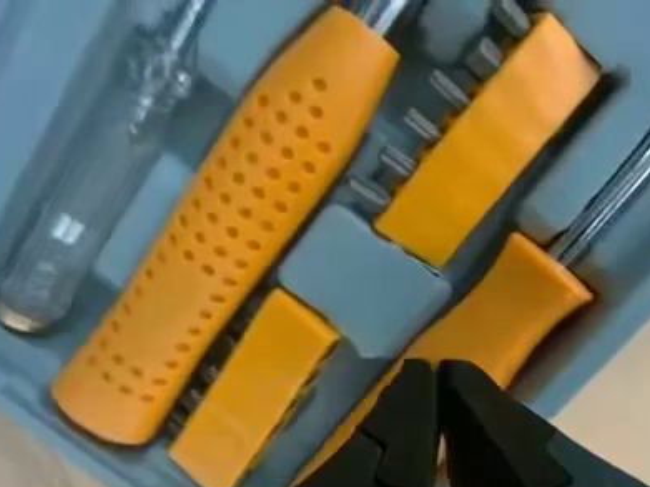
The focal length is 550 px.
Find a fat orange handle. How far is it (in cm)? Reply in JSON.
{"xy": [527, 293], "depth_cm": 10.6}
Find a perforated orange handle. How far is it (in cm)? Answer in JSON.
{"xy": [283, 148], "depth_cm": 10.1}
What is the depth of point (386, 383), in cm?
11.6
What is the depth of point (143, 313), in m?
0.114
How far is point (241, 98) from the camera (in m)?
0.104
